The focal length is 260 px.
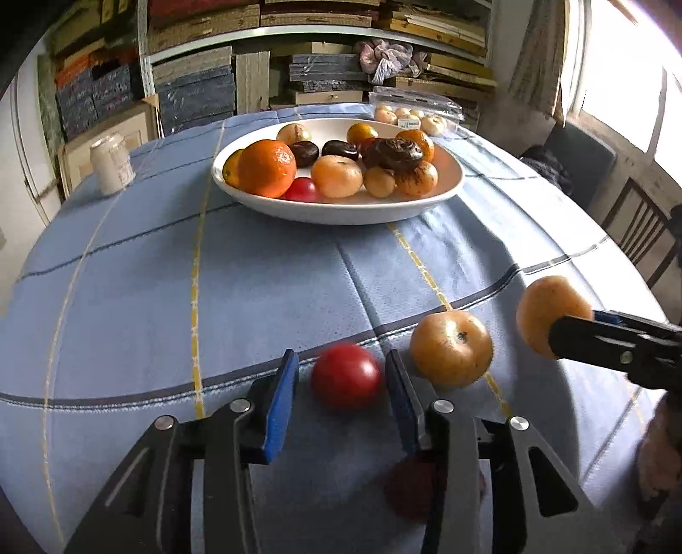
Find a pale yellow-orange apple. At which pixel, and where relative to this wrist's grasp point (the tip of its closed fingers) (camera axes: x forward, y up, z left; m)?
(452, 347), offset (-0.018, 0.008, -0.051)

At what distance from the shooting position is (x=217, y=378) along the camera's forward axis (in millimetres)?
125

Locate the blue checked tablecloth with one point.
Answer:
[213,277]

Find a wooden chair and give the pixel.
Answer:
(640, 230)

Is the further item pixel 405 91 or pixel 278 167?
pixel 405 91

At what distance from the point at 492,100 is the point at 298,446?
75.10 inches

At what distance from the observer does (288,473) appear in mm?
97

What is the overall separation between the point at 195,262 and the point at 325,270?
0.101 meters

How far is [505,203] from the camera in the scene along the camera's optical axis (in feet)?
0.869

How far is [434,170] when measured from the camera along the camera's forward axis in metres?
0.213

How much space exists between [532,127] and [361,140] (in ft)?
4.906

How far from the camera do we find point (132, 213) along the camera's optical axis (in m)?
0.223

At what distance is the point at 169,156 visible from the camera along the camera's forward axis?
33.4 centimetres

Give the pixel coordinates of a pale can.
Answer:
[112, 164]

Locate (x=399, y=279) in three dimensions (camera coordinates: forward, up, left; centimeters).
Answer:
(17.5, 0.7, -3.9)

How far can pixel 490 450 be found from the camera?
0.063 m

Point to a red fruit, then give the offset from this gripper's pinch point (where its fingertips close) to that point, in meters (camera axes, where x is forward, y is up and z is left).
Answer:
(346,376), offset (-0.026, -0.001, -0.002)

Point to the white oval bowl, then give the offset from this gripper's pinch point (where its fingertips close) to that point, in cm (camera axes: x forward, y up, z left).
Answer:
(341, 211), offset (3.2, 8.5, 0.0)

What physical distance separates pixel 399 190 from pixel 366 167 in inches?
1.50

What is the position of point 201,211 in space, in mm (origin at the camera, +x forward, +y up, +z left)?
(220, 76, 136)

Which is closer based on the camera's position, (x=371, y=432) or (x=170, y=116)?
(x=371, y=432)

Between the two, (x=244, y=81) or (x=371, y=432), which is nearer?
(x=371, y=432)

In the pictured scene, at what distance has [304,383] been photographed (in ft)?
0.418
